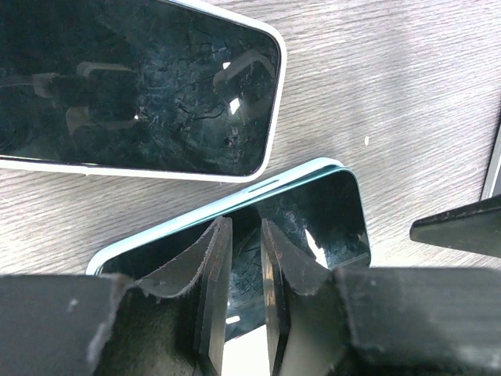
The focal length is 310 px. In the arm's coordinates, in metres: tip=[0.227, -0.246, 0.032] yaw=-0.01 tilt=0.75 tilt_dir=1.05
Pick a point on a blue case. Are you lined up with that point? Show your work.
Blue case: at (258, 186)
Spot straight below the gripper: (236, 220)
Error right in the image ~ 0.017 m
Error up in the image ~ 0.015 m
Image right, in the arm's axes = (cos(yaw), sin(yaw)) = (cos(-0.01), sin(-0.01)) = (1.000, -0.010)
Image up, in the arm's axes = (-sin(yaw), cos(yaw)) = (0.010, 1.000)
Move = error right * image right + error up * image up = 0.017 * (1.000, -0.010) + 0.015 * (0.010, 1.000) = (0.017, 0.015) m
New position = tip + move = (0.227, -0.246) + (0.017, 0.015) = (0.244, -0.231) m
Length of the move = sqrt(0.017**2 + 0.015**2) = 0.023 m
Lined up (within 0.02 m)? 0.023 >= 0.02, so no
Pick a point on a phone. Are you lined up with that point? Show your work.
Phone: at (329, 215)
Spot straight below the gripper: (236, 220)
Error right in the image ~ 0.056 m
Error up in the image ~ -0.003 m
Image right, in the arm's axes = (cos(yaw), sin(yaw)) = (cos(-0.01), sin(-0.01)) = (1.000, -0.010)
Image up, in the arm's axes = (-sin(yaw), cos(yaw)) = (0.010, 1.000)
Move = error right * image right + error up * image up = 0.056 * (1.000, -0.010) + (-0.003) * (0.010, 1.000) = (0.056, -0.004) m
New position = tip + move = (0.227, -0.246) + (0.056, -0.004) = (0.283, -0.250) m
Length of the move = sqrt(0.056**2 + (-0.004)**2) = 0.056 m
Lined up (within 0.02 m)? 0.056 >= 0.02, so no
